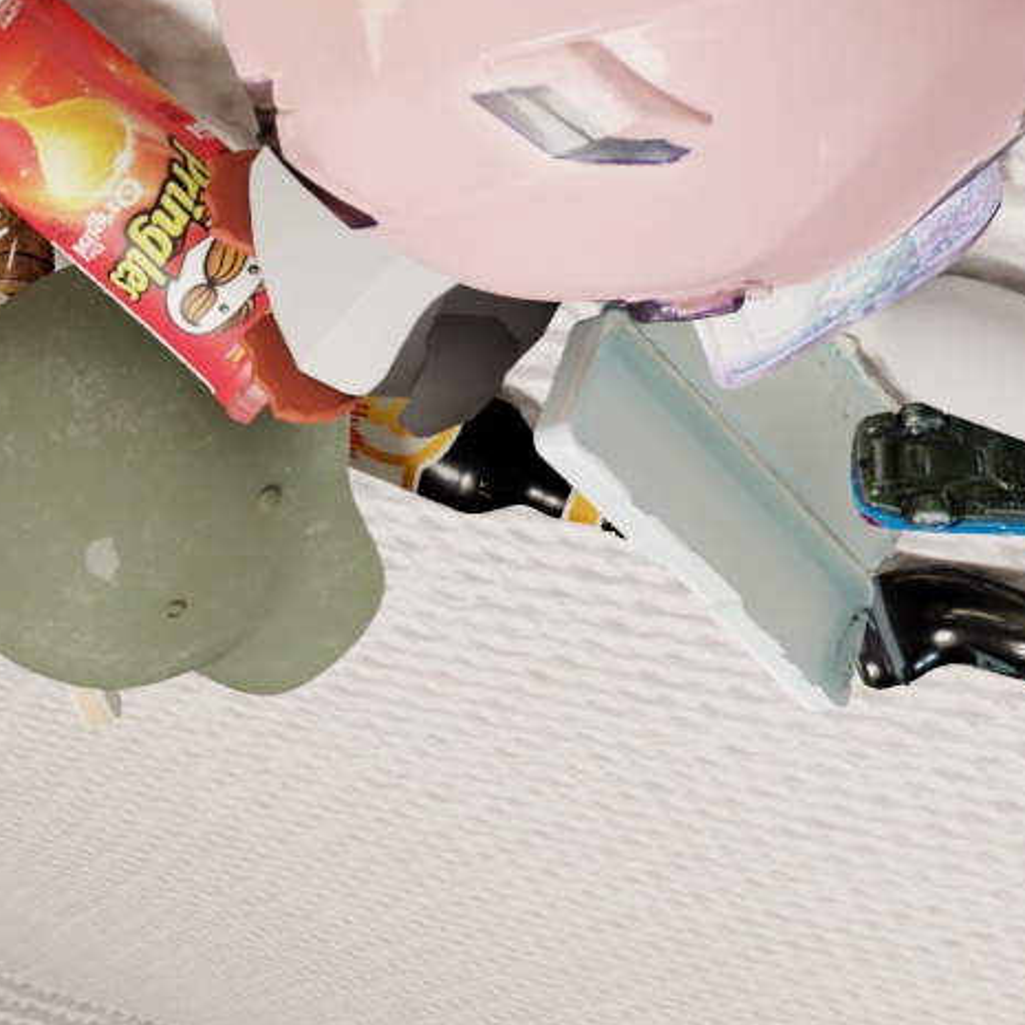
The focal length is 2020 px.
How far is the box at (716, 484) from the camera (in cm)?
81.5
